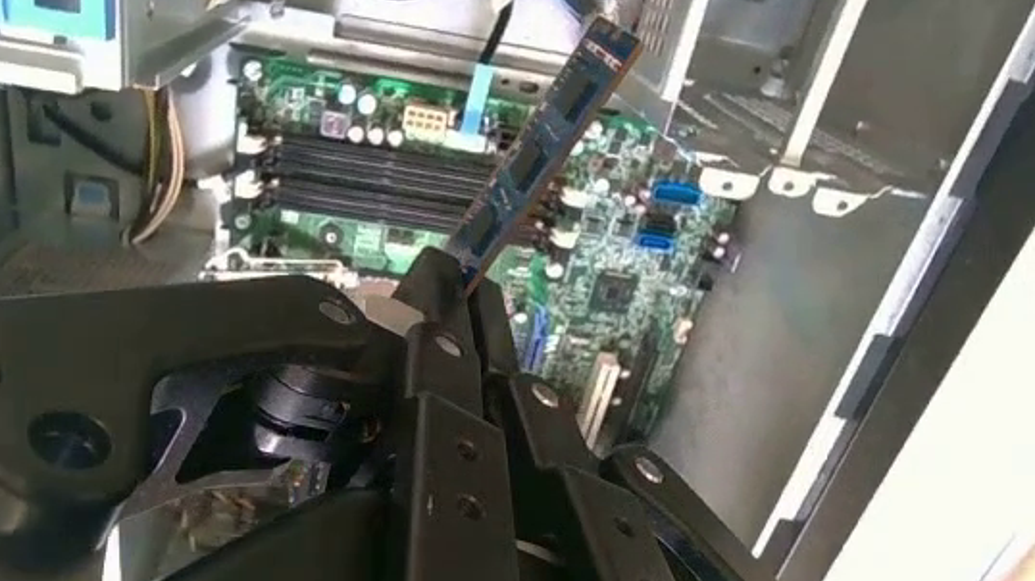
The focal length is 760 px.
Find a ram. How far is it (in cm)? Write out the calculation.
Position in the image: (551, 129)
Endpoints: (466, 261), (621, 29)
Apparent size = √((621 − 466)² + (261 − 29)²) = 279 px
Physical size ≈ 5.1 cm
Distance from the camera = focal length × physical size ÷ apparent size = 760 × 5.1 ÷ 279 = 13.9 cm
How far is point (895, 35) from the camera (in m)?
0.276
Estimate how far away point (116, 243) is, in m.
0.358
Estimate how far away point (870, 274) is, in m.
0.266
